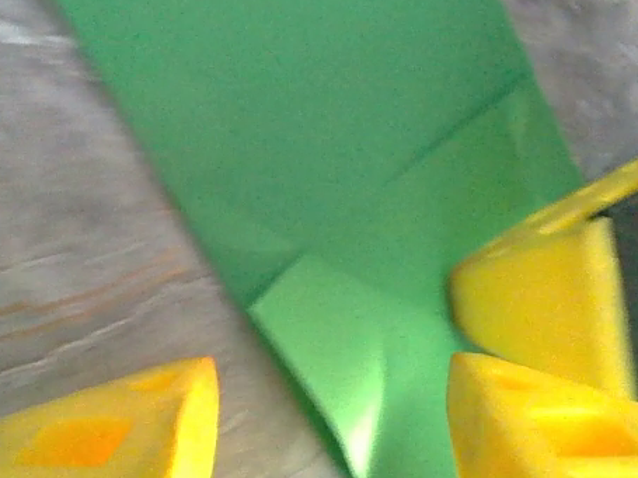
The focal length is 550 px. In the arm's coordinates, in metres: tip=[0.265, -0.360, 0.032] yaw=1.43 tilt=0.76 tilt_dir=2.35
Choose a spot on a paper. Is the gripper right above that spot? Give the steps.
Paper: at (282, 9)
Spot straight below the gripper: (291, 369)
Offset right in the picture: about -0.004 m
Offset up in the picture: about 0.070 m
Picture right, in the arm's axes = (cos(yaw), sin(yaw)) = (cos(1.43), sin(1.43)) = (0.140, 0.990)
Picture up, in the arm's axes = (-sin(yaw), cos(yaw)) = (-0.990, 0.140)
Move = offset right * picture right + offset up * picture up = -0.004 * (0.140, 0.990) + 0.070 * (-0.990, 0.140) = (-0.070, 0.006) m
Target = tip + move = (0.265, -0.360) + (-0.070, 0.006) = (0.195, -0.354) m
Length of the move = sqrt((-0.070)^2 + 0.006^2) = 0.070 m
Lined up (within 0.02 m)? 0.070 >= 0.02, so no
